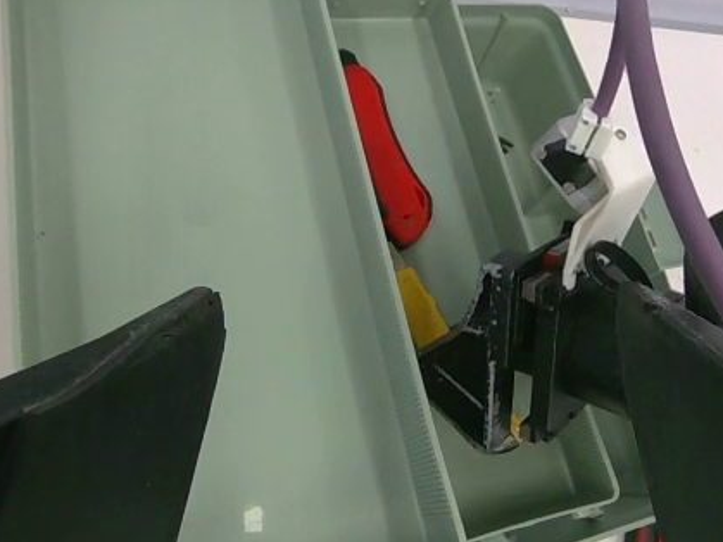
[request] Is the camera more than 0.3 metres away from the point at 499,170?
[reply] Yes.
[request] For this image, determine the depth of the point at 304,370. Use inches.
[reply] It's 13.4 inches away.
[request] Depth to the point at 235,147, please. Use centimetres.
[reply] The point at 235,147 sits about 37.5 centimetres away.
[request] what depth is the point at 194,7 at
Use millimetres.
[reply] It's 399 millimetres away.
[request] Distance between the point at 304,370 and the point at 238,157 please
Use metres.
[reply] Somewhere around 0.122 metres.
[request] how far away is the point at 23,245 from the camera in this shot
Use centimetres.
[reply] Around 31.5 centimetres.
